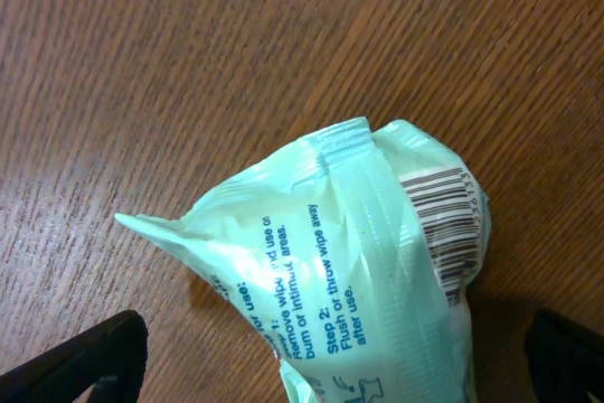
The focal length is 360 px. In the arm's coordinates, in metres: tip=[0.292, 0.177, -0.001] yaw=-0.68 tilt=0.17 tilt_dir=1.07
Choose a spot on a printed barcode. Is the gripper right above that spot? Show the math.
Printed barcode: pixel (442, 189)
Spot straight below the gripper: (347, 306)
Error right in the image ≈ 0.019 m
Error up in the image ≈ 0.041 m
Image right, in the arm's axes = (cos(yaw), sin(yaw)) = (cos(-0.68), sin(-0.68)) = (0.778, -0.629)
Image up, in the arm's axes = (-sin(yaw), cos(yaw)) = (0.629, 0.778)
Move = error right * image right + error up * image up = 0.019 * (0.778, -0.629) + 0.041 * (0.629, 0.778) = (0.041, 0.020) m
Target = tip + move = (0.292, 0.177) + (0.041, 0.020) = (0.333, 0.197) m
Distance to move = sqrt(0.041^2 + 0.020^2) = 0.046 m
Lined up (within 0.02 m)? 0.046 >= 0.02, so no
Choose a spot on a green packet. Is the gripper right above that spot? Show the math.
Green packet: pixel (334, 239)
Spot straight below the gripper: (347, 306)
Error right in the image ≈ 0.000 m
Error up in the image ≈ 0.036 m
Image right, in the arm's axes = (cos(yaw), sin(yaw)) = (cos(-0.68), sin(-0.68)) = (0.778, -0.629)
Image up, in the arm's axes = (-sin(yaw), cos(yaw)) = (0.629, 0.778)
Move = error right * image right + error up * image up = 0.000 * (0.778, -0.629) + 0.036 * (0.629, 0.778) = (0.023, 0.028) m
Target = tip + move = (0.292, 0.177) + (0.023, 0.028) = (0.315, 0.205) m
Distance to move = sqrt(0.023^2 + 0.028^2) = 0.036 m
Lined up (within 0.02 m)? 0.036 >= 0.02, so no
